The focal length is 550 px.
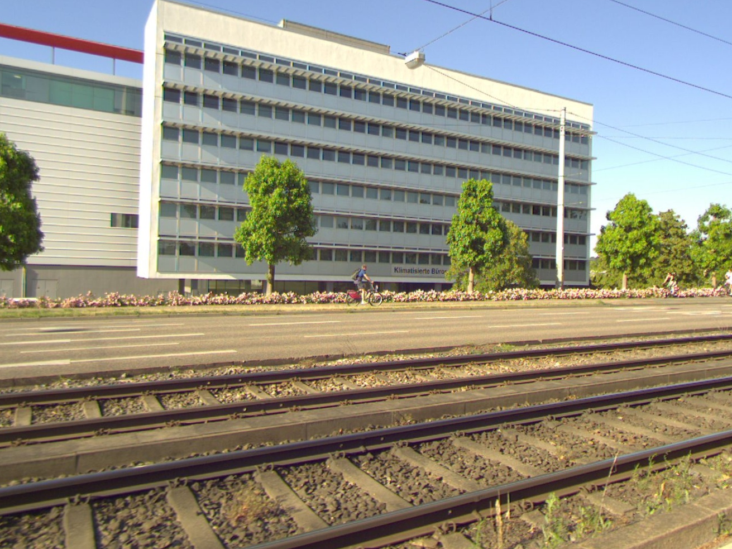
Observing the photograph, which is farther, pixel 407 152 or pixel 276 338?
pixel 407 152

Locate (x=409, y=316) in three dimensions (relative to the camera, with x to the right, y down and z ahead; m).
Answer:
(1.43, 1.33, 18.07)

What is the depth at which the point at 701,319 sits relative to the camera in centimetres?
1896

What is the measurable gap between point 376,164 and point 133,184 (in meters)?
28.9

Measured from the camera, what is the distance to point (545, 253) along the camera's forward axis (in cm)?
7275

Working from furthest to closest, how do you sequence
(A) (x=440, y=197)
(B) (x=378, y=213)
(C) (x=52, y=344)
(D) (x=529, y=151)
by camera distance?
1. (D) (x=529, y=151)
2. (A) (x=440, y=197)
3. (B) (x=378, y=213)
4. (C) (x=52, y=344)

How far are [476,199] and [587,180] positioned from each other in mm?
52185

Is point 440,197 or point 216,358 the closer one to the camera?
point 216,358

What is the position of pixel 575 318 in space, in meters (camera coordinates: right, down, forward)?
(7.00, 1.39, 18.54)

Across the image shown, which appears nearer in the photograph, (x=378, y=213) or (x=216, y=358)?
(x=216, y=358)

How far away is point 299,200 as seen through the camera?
26.5 metres

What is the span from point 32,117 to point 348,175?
115 feet

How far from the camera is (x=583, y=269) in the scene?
258 ft

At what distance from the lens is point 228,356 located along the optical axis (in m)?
9.87

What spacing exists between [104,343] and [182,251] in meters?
41.8

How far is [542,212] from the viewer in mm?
74470

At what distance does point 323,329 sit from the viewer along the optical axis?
14.1m

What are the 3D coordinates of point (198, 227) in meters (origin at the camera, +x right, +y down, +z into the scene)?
(-15.88, -4.34, 51.72)

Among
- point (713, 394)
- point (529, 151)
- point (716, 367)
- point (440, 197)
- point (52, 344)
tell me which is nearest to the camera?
point (713, 394)

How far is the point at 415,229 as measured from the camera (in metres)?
64.1

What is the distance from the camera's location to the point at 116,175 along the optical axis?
6334cm

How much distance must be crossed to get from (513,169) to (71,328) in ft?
210

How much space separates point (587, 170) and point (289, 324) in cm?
7313
